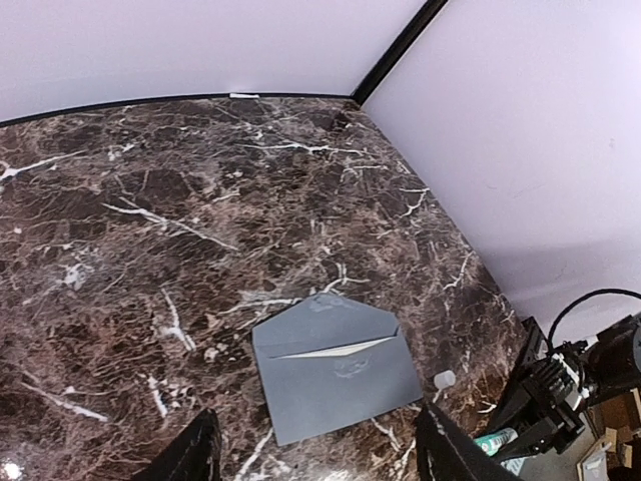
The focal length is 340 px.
depth reading for the spot at x=398, y=152 ... 773 mm
depth reading for the spot at x=171, y=244 ... 362 mm
depth reading for the spot at x=417, y=131 ... 808 mm
depth reading for the spot at x=595, y=371 ... 261 mm
